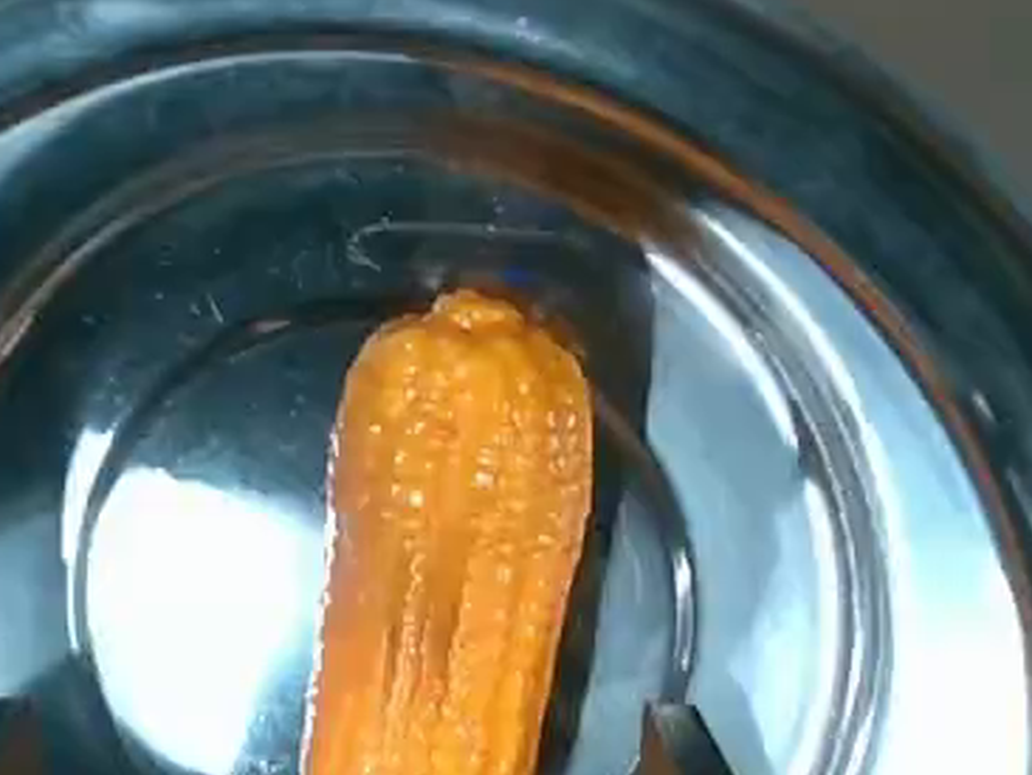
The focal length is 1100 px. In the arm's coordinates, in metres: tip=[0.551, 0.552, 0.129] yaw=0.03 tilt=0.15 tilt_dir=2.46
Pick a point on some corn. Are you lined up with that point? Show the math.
Corn: at (444, 587)
Spot straight below the gripper: (378, 653)
Error right in the image ≈ 0.011 m
Error up in the image ≈ 0.012 m
Image right, in the arm's axes = (cos(yaw), sin(yaw)) = (cos(0.03), sin(0.03)) = (1.000, 0.030)
Image up, in the arm's axes = (-sin(yaw), cos(yaw)) = (-0.030, 1.000)
Move = error right × image right + error up × image up = 0.011 × (1.000, 0.030) + 0.012 × (-0.030, 1.000) = (0.011, 0.012) m
Target = tip + move = (0.551, 0.552) + (0.011, 0.012) = (0.562, 0.564) m
Length of the move = √(0.011² + 0.012²) = 0.016 m
Lined up (within 0.02 m)? 0.016 < 0.02, so yes
